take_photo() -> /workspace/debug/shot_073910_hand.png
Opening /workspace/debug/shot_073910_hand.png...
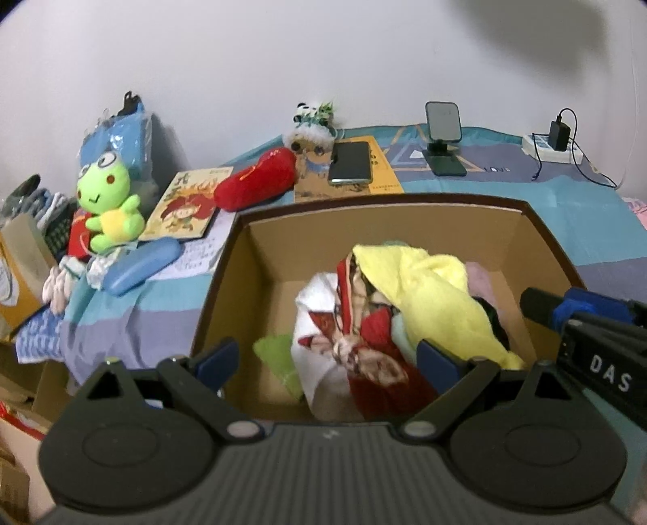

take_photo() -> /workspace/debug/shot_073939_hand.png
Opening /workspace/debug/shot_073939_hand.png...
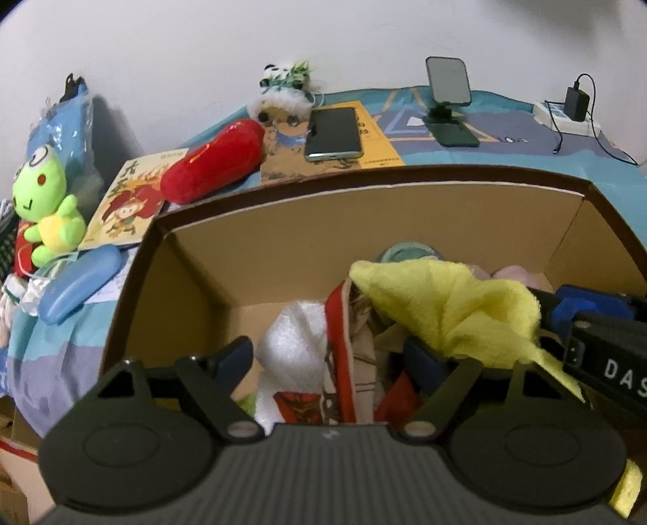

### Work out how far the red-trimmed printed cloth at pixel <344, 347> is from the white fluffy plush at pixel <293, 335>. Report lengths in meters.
That's roughly 0.039 m.

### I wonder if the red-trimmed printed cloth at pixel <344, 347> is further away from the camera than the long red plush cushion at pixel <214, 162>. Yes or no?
No

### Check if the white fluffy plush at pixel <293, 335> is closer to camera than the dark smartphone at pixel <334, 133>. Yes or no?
Yes

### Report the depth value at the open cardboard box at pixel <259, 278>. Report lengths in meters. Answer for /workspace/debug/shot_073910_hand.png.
Roughly 0.338 m from the viewpoint.

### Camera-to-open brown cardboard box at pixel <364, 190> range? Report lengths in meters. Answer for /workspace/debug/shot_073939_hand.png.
Estimated at 0.178 m.

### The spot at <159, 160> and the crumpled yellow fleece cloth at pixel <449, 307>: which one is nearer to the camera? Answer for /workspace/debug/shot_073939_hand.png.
It looks like the crumpled yellow fleece cloth at pixel <449, 307> is nearer.

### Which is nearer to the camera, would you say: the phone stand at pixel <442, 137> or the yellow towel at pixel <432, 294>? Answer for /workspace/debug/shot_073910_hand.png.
I'd say the yellow towel.

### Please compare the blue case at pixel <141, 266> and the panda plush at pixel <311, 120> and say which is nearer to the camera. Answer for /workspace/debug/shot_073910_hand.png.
The blue case is nearer.

